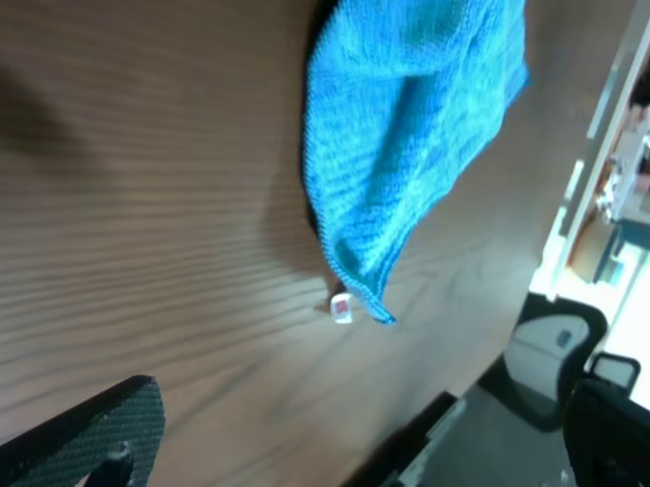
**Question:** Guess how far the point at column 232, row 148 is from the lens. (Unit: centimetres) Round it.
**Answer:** about 17 centimetres

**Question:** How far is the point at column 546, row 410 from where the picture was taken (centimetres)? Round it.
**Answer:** about 171 centimetres

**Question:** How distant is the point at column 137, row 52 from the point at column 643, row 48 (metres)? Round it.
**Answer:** about 1.12 metres

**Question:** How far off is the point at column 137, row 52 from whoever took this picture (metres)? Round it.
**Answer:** about 0.13 metres

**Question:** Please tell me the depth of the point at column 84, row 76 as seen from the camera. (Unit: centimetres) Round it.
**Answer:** about 12 centimetres

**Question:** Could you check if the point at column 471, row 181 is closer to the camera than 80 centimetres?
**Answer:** yes

